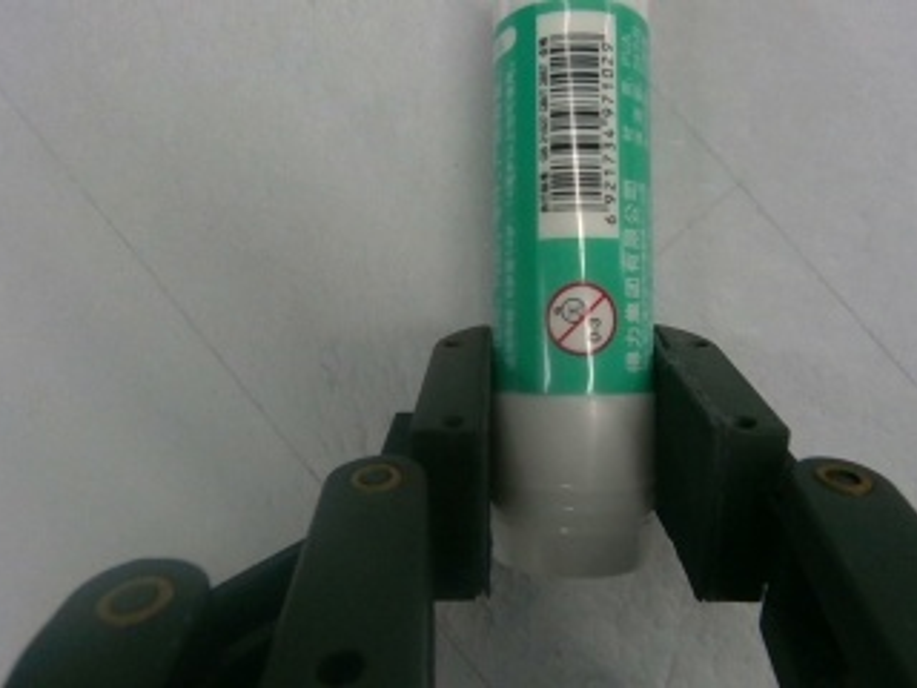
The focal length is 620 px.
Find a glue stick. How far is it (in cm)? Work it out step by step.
Position in the image: (571, 67)
Opposite edges: (497, 288), (651, 288)
Size in the image = 651 - 497 = 154 px
True size: about 2.0 cm
Depth = focal length * true size / size in the image = 620 * 2.0 / 154 = 8.1 cm
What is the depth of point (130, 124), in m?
0.11
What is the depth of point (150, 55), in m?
0.11
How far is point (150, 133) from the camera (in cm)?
11.3
